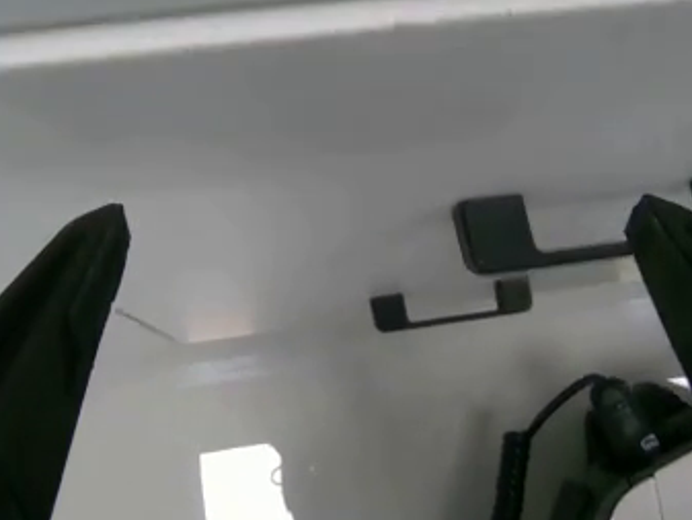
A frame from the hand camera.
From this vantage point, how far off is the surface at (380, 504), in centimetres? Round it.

56

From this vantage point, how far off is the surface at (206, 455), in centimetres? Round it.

56

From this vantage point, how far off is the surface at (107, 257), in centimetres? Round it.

12

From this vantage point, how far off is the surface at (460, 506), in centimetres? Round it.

56

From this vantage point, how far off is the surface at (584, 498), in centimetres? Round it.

39

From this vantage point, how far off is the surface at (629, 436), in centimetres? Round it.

39

